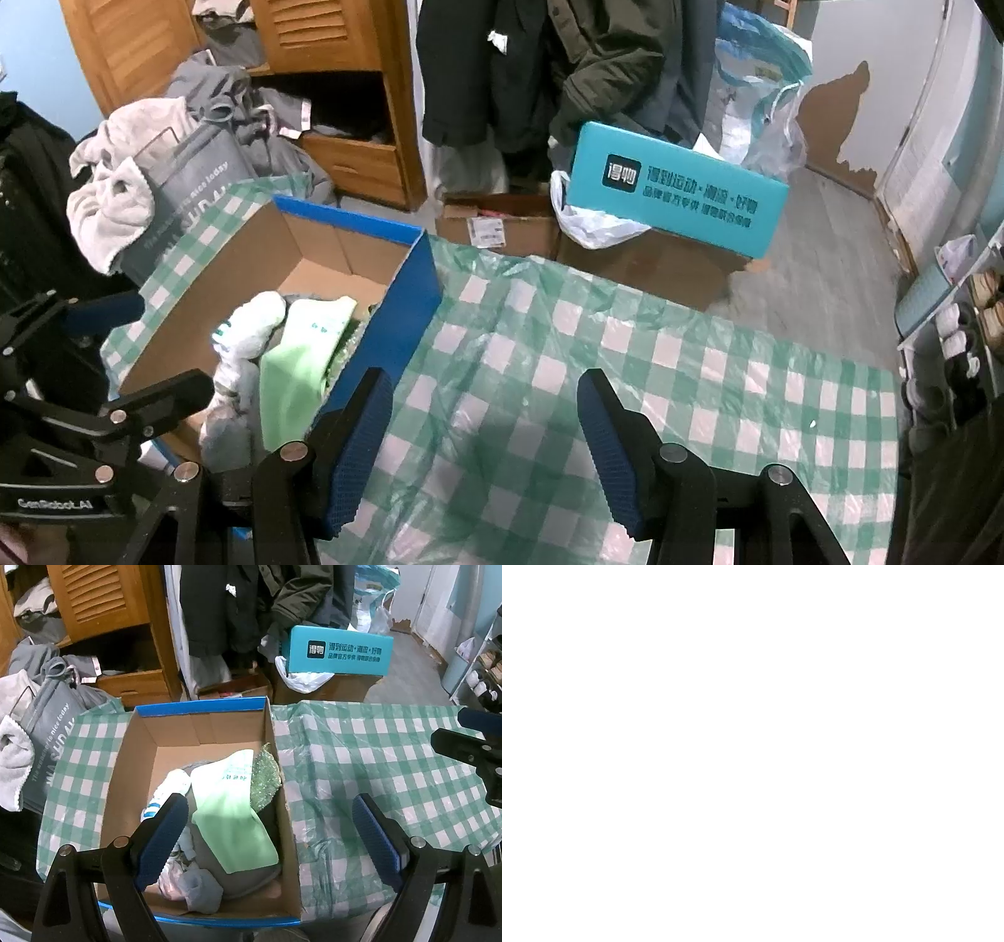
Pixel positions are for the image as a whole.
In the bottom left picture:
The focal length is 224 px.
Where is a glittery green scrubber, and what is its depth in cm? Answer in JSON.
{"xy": [267, 779], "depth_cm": 27.6}
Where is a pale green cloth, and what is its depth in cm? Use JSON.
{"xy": [230, 815], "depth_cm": 27.6}
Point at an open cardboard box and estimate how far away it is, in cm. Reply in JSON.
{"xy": [205, 739], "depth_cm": 40.5}
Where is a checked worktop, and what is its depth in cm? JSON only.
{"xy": [362, 749], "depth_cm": 42.3}
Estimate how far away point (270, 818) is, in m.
0.301
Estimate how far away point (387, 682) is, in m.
1.149
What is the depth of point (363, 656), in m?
0.616
